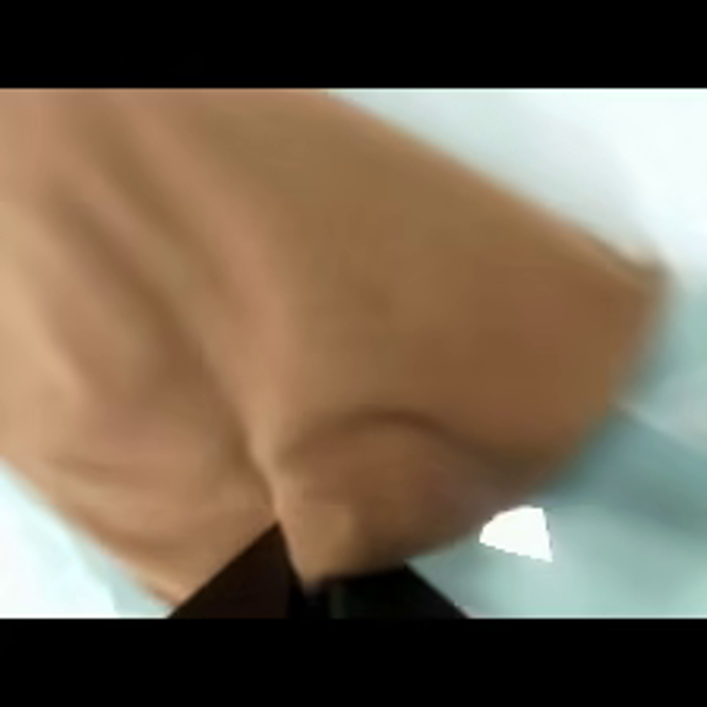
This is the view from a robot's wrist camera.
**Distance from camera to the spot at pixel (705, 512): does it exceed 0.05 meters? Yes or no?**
Yes

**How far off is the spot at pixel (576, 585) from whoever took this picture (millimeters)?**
Around 152 millimeters.

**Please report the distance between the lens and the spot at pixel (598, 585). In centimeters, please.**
That's 14.9 centimeters.

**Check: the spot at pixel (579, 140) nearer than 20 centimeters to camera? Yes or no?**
Yes

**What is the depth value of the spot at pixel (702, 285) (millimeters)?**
Roughly 111 millimeters from the viewpoint.

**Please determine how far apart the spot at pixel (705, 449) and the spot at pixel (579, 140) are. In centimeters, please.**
About 5.5 centimeters apart.

